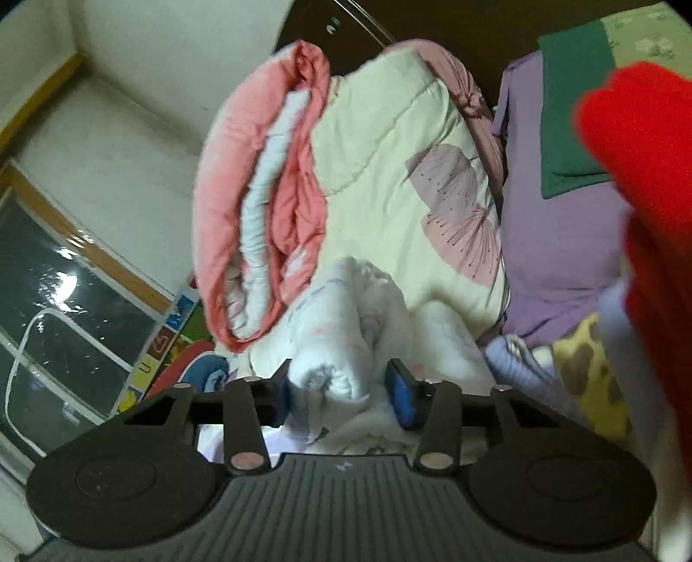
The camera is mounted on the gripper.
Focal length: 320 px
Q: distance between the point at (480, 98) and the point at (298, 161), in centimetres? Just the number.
29.7
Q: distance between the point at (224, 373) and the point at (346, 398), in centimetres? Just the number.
97.4
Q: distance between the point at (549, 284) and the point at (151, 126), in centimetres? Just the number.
183.6
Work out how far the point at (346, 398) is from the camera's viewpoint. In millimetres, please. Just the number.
113
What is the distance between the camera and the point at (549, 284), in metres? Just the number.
0.266
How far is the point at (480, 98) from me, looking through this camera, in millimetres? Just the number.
378
